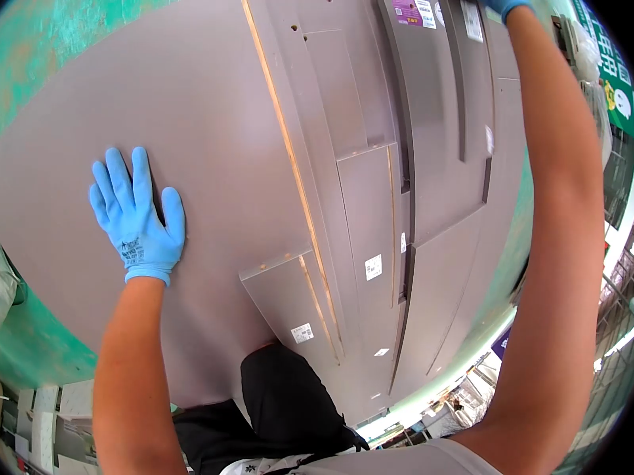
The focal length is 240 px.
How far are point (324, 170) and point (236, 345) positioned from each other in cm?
39.4

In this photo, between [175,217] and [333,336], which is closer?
[175,217]

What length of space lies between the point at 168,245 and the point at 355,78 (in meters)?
0.363

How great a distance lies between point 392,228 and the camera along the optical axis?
482mm

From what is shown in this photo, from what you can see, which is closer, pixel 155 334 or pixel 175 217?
pixel 155 334

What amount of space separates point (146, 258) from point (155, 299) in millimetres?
55

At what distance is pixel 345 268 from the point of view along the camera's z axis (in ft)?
1.564

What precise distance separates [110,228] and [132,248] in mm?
44

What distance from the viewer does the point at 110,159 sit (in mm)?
197

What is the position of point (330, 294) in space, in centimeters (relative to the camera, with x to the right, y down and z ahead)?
(2.7, 11.4, 48.1)

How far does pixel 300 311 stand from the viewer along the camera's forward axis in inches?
17.59

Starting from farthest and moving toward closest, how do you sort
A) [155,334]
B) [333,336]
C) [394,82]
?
[333,336]
[394,82]
[155,334]

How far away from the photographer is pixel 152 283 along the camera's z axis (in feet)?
0.779

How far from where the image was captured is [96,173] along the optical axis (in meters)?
0.196

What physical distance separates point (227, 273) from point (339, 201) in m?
0.215

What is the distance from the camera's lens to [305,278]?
1.334 feet

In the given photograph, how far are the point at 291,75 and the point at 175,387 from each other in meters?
0.738

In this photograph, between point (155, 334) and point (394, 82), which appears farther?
point (394, 82)

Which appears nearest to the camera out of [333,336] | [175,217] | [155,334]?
[155,334]

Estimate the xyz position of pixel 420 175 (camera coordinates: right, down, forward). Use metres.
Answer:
(0.203, -0.119, 0.433)

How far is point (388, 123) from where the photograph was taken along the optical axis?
15.60 inches

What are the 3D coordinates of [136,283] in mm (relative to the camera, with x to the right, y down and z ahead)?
(-213, 57, 228)

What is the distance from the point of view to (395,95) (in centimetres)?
37.0
